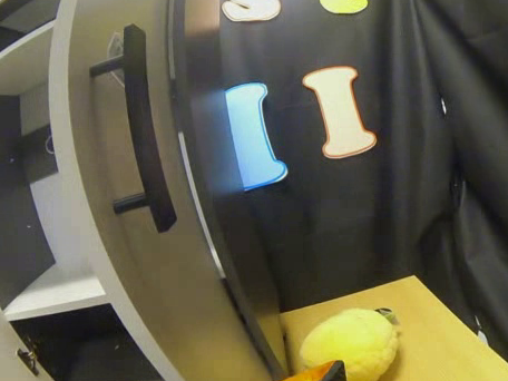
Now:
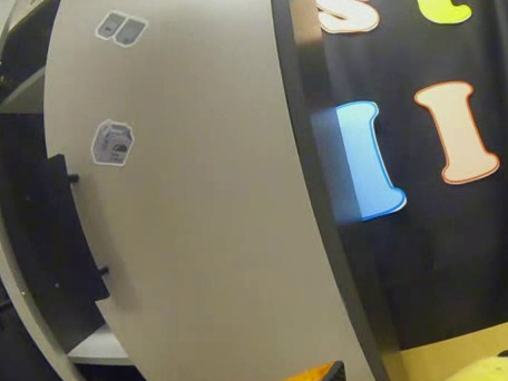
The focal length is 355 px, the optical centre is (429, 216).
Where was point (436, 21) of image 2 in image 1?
[332, 11]
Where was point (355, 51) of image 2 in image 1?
[254, 38]
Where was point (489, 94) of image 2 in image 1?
[374, 78]
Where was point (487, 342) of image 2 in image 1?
[362, 302]
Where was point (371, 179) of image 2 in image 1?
[255, 153]
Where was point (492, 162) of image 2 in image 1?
[370, 139]
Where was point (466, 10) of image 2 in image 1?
[363, 1]
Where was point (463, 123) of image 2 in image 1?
[346, 104]
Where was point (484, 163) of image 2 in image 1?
[362, 140]
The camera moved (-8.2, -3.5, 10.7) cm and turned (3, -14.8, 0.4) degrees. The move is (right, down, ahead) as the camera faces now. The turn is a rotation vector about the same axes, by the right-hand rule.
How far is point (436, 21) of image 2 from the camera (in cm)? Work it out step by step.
In image 1: (332, 11)
Lens distortion: too large to triangulate
Depth ≈ 93.7 cm
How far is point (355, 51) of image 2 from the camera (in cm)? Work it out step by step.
In image 1: (254, 38)
Lens distortion: too large to triangulate
Depth ≈ 83.2 cm
